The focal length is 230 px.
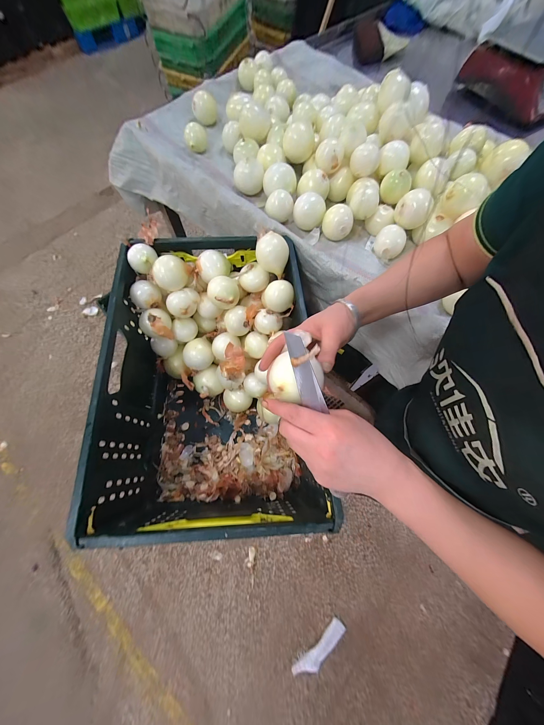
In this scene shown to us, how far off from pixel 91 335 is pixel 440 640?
2242mm

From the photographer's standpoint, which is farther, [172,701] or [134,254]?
[172,701]

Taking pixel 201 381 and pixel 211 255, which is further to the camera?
pixel 201 381

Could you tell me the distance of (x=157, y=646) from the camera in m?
0.917

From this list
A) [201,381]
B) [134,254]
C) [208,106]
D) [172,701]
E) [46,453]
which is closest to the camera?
[134,254]

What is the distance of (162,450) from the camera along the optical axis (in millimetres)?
617

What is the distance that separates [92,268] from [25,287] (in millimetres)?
407

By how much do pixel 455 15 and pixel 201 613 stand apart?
121.83 inches

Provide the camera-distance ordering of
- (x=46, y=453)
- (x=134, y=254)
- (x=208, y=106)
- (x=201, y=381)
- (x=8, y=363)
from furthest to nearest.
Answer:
(x=8, y=363), (x=46, y=453), (x=208, y=106), (x=201, y=381), (x=134, y=254)

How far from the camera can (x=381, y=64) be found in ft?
3.324

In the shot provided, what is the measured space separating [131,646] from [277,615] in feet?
1.942

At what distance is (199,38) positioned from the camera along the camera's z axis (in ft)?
3.904

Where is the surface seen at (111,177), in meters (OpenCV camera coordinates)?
(-0.524, -0.603, 0.750)

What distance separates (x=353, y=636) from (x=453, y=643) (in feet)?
1.342

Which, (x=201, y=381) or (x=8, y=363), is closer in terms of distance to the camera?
(x=201, y=381)

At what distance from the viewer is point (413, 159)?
578mm

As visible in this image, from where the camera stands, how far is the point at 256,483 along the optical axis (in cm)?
58.0

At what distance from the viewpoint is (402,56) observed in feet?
3.541

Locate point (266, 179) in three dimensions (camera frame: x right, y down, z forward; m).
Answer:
(-0.013, -0.471, 0.593)

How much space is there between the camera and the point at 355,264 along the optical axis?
532mm

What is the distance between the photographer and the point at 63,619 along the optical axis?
945 millimetres

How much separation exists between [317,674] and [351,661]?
14.7cm

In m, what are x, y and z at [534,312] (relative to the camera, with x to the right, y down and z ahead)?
(0.229, -0.043, 0.201)
